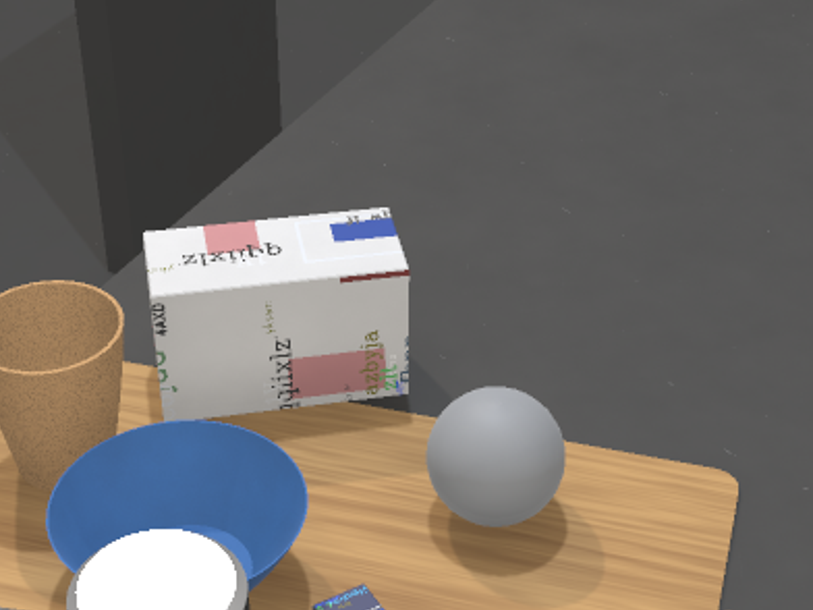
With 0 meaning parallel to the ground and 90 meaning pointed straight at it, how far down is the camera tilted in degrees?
37

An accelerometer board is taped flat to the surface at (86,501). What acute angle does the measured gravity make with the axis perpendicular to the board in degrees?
59

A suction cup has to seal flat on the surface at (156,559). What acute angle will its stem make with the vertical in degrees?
0

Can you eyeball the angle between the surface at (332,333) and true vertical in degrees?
0

